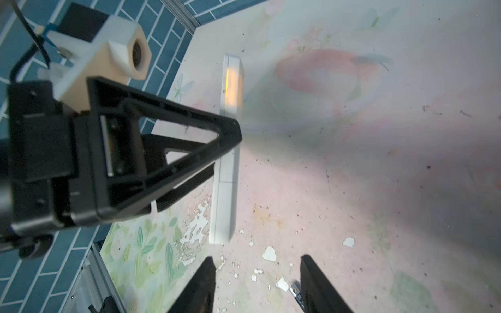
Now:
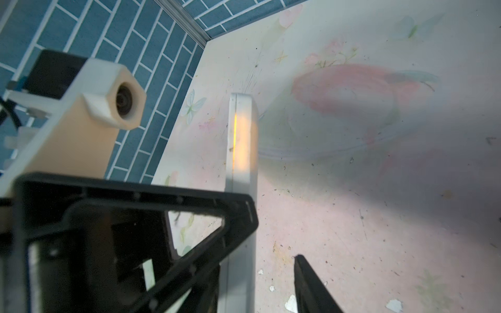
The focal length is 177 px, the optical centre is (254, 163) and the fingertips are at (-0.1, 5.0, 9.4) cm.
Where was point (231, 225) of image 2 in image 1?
[223, 135]
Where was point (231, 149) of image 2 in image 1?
[224, 91]
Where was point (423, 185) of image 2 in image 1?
[376, 146]
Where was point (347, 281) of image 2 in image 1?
[313, 229]
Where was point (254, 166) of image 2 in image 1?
[240, 106]
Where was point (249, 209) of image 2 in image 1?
[236, 128]
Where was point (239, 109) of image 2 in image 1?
[230, 64]
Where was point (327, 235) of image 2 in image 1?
[299, 194]
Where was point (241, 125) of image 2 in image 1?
[232, 76]
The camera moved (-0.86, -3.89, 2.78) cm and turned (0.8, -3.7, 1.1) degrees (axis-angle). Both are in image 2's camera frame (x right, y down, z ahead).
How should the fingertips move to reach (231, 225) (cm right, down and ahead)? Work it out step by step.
Match in image 1: (223, 135)
Lens distortion: small
Corrected for the turn = (223, 135) rotated by (-0.8, 3.7, -1.1) degrees = (234, 138)
Parallax in y = 138 - 225 = -87 px
Pixels from centre = 138 - 163 = -25 px
Depth = (focal length * move down - pixels from centre * move ahead) / parallax = (177 * (-3.89) - (-25) * 2.78) / (-87) = (-688.53 - (-69.5)) / (-87) = -619.03 / (-87) = 7.1 cm
Right of the camera: about -0.9 cm
Down from the camera: about 2.3 cm
From the fingertips = (right, down, depth) - fingertips = (-0.9, 2.3, 7.1) - (-0.1, 5.0, 9.4) = (-0.8, -2.7, -2.3) cm
Between the fingers? no
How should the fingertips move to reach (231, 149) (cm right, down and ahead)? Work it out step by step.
Match in image 1: (224, 91)
Lens distortion: small
Corrected for the turn = (224, 91) rotated by (-0.8, 3.7, -1.1) degrees = (234, 95)
Parallax in y = 95 - 149 = -54 px
Pixels from centre = 95 - 163 = -68 px
Depth = (focal length * move down - pixels from centre * move ahead) / parallax = (177 * (-3.89) - (-68) * 2.78) / (-54) = (-688.53 - (-189.04)) / (-54) = -499.49 / (-54) = 9.2 cm
Right of the camera = (x - centre x) * depth / focal length = (231 - 254) * 9.2 / 177 = -1.2 cm
Down from the camera = (y - centre y) * depth / focal length = (149 - 163) * 9.2 / 177 = -0.7 cm
From the fingertips = (right, down, depth) - fingertips = (-1.2, -0.7, 9.2) - (-0.1, 5.0, 9.4) = (-1.1, -5.7, -0.2) cm
Between the fingers? no
